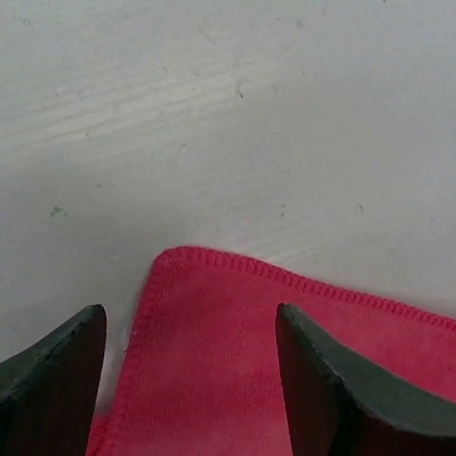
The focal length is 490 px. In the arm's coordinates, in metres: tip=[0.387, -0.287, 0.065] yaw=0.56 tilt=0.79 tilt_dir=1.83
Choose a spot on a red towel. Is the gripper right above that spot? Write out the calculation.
Red towel: pixel (192, 452)
Spot straight below the gripper: (161, 281)
Offset right in the picture ≈ 0.012 m
Offset up in the picture ≈ -0.073 m
Picture right, in the arm's axes = (cos(yaw), sin(yaw)) = (cos(0.56), sin(0.56)) = (0.847, 0.531)
Picture up, in the arm's axes = (-sin(yaw), cos(yaw)) = (-0.531, 0.847)
Move = offset right · picture right + offset up · picture up = 0.012 · (0.847, 0.531) + (-0.073) · (-0.531, 0.847) = (0.049, -0.055) m
New position = tip + move = (0.387, -0.287) + (0.049, -0.055) = (0.436, -0.342) m
Distance to move = √(0.049² + (-0.055)²) = 0.074 m
Lined up (within 0.02 m)? 0.074 ≥ 0.02, so no
